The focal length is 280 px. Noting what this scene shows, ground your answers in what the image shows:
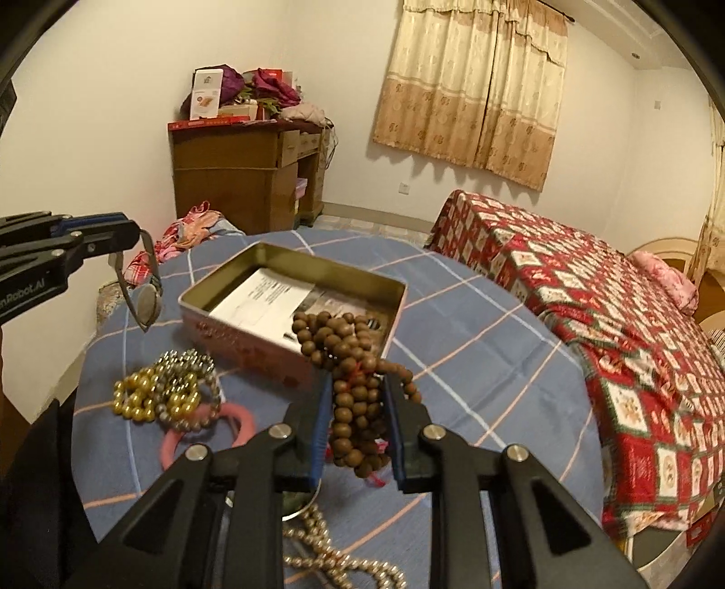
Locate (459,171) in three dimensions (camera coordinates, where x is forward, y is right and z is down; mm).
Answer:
(1991, 874, -1144)

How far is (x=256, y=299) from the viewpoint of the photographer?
1.048ft

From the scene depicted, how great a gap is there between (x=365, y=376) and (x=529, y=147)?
8.232 feet

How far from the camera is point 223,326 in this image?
0.216 m

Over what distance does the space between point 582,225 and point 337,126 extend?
2503mm

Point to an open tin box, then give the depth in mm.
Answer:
(227, 313), 291 mm

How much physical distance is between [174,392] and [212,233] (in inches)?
44.29

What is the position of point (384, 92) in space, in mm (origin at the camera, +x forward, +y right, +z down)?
(1632, 234, -1651)

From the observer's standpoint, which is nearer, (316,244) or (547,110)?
(316,244)

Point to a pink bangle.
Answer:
[227, 422]

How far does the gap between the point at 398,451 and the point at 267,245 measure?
0.323m

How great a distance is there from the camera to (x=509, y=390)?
25.4 centimetres

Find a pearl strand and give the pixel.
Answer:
[345, 562]

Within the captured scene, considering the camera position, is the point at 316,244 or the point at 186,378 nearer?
the point at 186,378

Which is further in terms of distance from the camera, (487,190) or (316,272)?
(487,190)

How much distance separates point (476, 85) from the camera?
1.462 metres

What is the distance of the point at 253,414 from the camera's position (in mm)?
204

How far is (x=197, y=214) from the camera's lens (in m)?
1.047

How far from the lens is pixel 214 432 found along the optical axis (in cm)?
18.1

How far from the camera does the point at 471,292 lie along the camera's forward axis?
397mm
